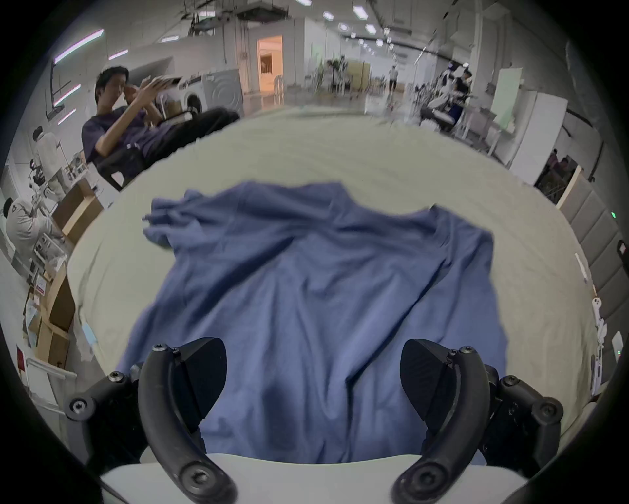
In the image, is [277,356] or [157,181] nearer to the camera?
[277,356]

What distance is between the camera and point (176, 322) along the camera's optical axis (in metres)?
0.146

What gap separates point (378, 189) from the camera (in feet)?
0.988

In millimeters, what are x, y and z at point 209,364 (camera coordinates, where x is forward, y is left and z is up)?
(71, 51, -54)

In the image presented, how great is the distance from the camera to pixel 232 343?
0.471 feet

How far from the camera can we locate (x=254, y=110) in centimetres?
299.6

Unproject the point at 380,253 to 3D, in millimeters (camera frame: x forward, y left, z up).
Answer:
(205, -74, -1)

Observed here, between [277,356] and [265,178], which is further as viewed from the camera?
[265,178]

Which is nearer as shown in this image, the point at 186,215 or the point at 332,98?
the point at 186,215

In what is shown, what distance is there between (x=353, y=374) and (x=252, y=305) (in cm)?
10.9

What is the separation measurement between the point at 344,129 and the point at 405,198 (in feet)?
1.254

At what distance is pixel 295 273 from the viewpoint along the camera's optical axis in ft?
0.613

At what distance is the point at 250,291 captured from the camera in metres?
0.176

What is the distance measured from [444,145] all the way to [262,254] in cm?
78.0

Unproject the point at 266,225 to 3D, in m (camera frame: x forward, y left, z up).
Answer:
(0.222, 0.059, 0.033)

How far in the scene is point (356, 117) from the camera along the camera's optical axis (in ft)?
2.101

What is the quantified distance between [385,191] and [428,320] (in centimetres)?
22.8

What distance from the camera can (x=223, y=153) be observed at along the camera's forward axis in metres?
0.412

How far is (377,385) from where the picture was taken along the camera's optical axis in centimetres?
12.2

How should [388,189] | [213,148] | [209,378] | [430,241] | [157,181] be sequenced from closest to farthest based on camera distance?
1. [209,378]
2. [430,241]
3. [388,189]
4. [157,181]
5. [213,148]

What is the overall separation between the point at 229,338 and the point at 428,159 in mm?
578

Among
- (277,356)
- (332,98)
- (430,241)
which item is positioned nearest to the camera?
(277,356)

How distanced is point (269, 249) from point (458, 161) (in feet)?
2.147
